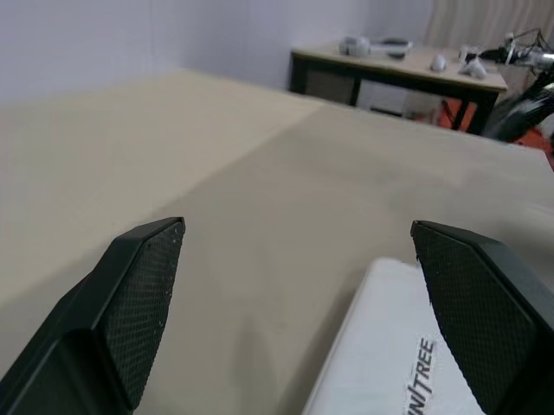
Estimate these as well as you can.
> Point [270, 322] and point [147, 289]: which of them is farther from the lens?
point [270, 322]
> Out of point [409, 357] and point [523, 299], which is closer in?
point [523, 299]
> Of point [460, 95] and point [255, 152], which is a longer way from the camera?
point [460, 95]
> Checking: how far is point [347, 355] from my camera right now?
19.6cm
